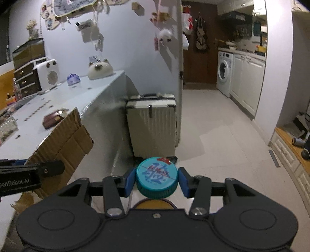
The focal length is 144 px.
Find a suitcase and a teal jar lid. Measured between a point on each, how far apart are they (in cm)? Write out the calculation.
Suitcase: pixel (152, 124), depth ≈ 101.3 cm
Teal jar lid: pixel (156, 177), depth ≈ 12.2 cm
Offset across the image ≈ 11.8 cm
Depth offset = 101.3 - 12.2 = 89.1 cm
Total distance = √(offset across the image² + depth offset²) = √(11.8² + 89.1²) = 89.9 cm
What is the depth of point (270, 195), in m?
0.83
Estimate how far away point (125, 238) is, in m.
0.04
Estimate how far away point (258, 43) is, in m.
1.66
